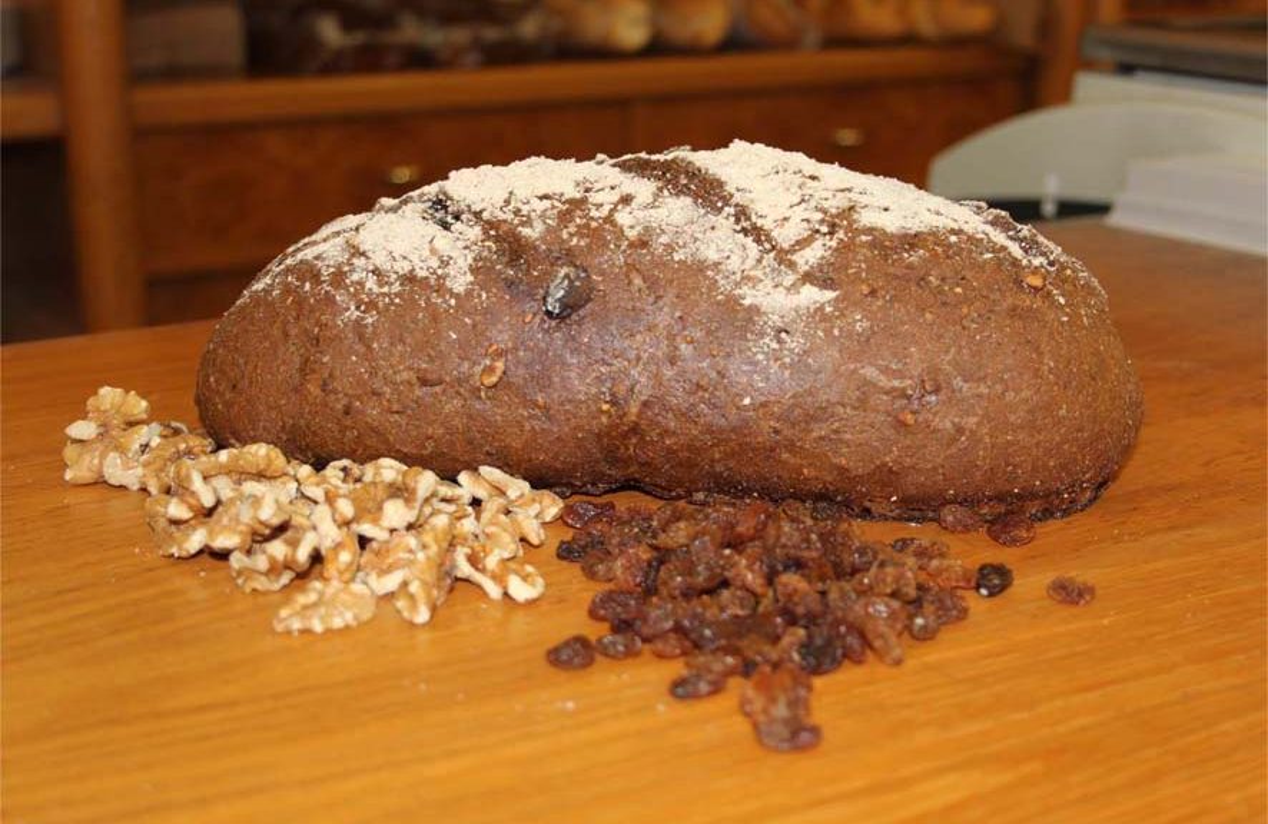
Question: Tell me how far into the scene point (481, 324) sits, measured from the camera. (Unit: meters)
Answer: It's about 0.689 m away.

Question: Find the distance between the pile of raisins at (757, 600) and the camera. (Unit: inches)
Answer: Approximately 25.0 in.

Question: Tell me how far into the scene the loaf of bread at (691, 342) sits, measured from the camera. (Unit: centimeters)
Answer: Approximately 68.2 cm.

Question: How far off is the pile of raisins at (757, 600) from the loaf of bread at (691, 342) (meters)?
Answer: Just about 0.084 m.

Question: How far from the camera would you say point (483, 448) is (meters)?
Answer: That's 0.695 m.

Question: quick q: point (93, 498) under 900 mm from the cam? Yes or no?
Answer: yes

